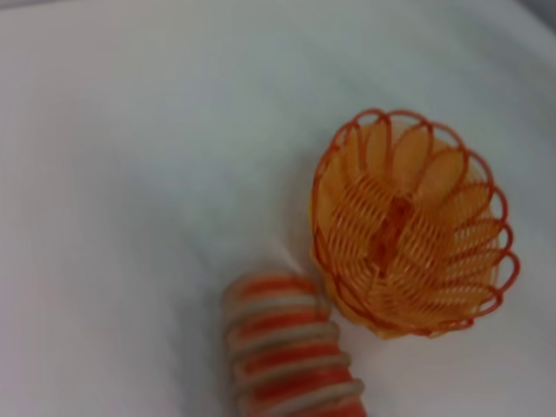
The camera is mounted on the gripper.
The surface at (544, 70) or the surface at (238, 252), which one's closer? The surface at (238, 252)
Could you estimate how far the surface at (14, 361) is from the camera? 23.8 centimeters
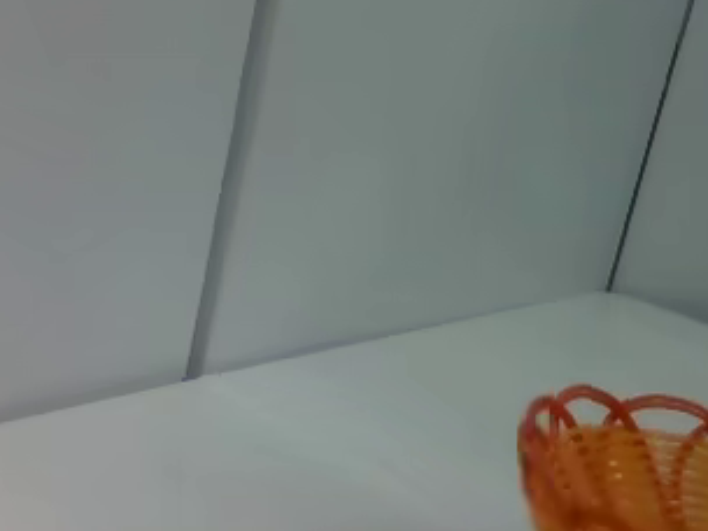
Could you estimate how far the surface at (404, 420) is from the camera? 63.3 centimeters
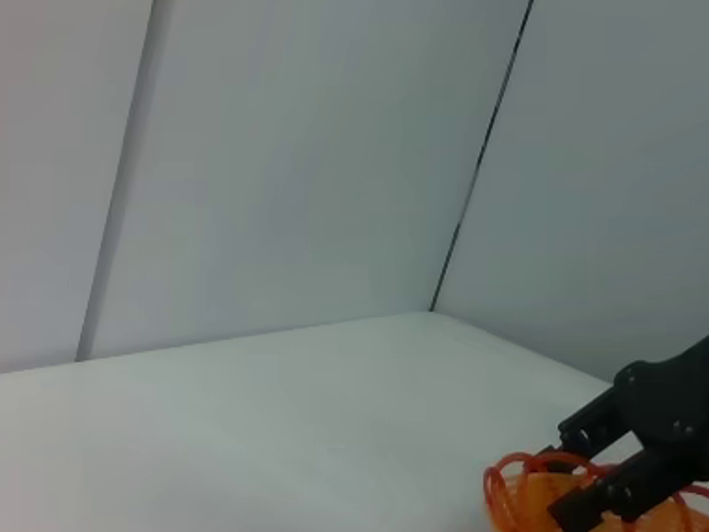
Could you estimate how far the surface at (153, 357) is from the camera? 64.3 centimeters
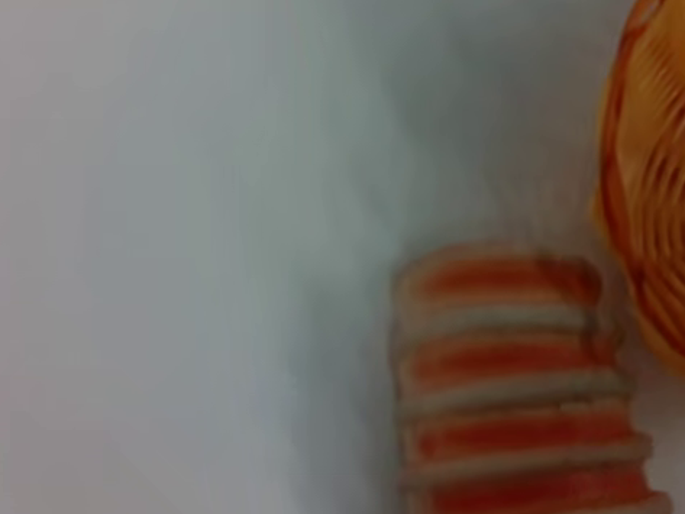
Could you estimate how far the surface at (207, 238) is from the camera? 24.2 centimeters
